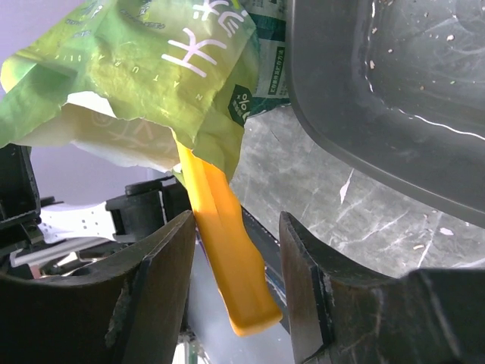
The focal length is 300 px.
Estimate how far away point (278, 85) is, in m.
0.242
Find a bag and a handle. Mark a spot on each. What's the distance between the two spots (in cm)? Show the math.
Bag: pixel (151, 68), depth ≈ 17.2 cm
Handle: pixel (223, 250), depth ≈ 13.4 cm
Gap in the image plane ≈ 10.7 cm
Depth gap = 17.2 - 13.4 = 3.8 cm
Straight-line distance = √(gap in the image plane² + depth gap²) = √(10.7² + 3.8²) = 11.4 cm
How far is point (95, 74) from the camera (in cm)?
17.8
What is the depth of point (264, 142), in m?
0.354
